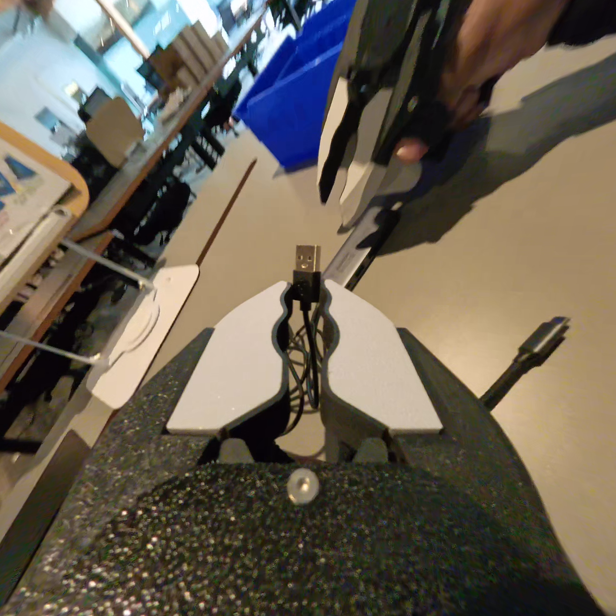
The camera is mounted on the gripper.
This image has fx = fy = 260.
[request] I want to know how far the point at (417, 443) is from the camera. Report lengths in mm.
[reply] 62 mm
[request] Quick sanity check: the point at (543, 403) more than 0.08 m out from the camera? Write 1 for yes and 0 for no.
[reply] 1
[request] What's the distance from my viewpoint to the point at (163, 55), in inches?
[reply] 77.8 in
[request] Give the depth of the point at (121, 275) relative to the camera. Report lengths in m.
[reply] 1.639 m
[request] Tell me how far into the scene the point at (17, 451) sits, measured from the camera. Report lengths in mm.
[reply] 1341 mm
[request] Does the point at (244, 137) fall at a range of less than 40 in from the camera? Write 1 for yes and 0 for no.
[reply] 1
